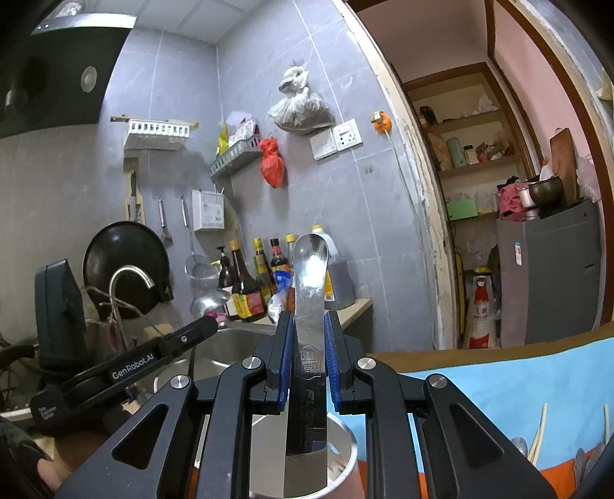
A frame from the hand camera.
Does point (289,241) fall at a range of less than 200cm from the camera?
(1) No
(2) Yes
2
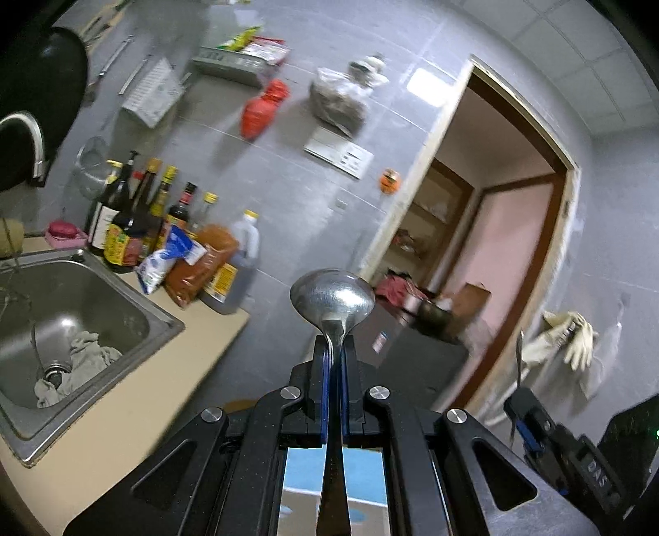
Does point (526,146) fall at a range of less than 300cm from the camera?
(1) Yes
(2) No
1
